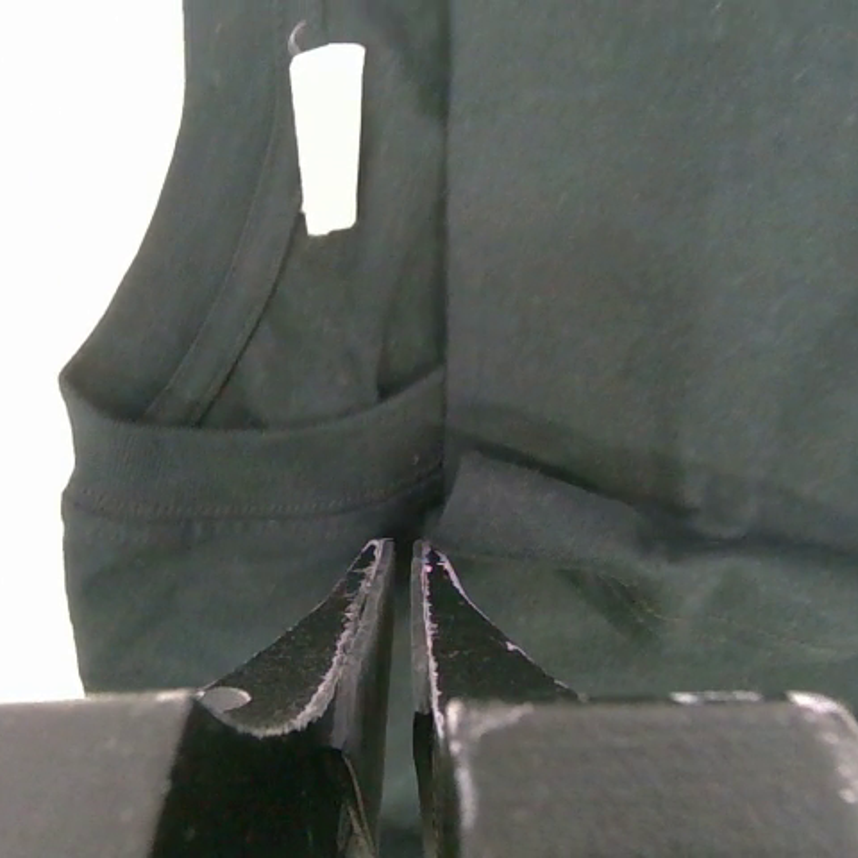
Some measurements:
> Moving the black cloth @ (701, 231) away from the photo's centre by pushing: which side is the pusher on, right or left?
left
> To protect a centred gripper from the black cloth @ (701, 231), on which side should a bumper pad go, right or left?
right
